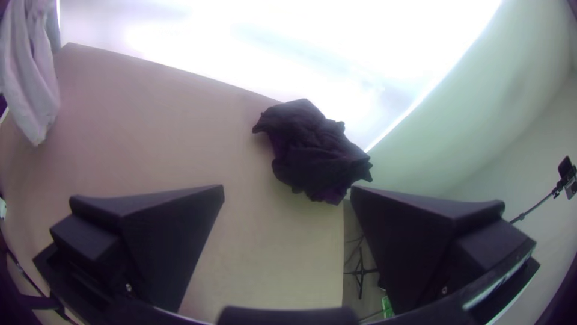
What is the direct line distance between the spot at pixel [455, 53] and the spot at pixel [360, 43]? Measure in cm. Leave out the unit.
37.5
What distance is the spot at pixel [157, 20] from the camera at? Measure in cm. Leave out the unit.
52.5
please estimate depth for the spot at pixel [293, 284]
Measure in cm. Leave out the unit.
33.4
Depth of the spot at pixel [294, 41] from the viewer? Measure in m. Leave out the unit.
0.593
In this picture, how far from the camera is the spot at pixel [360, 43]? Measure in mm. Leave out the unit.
572
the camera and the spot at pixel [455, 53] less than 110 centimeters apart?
Yes
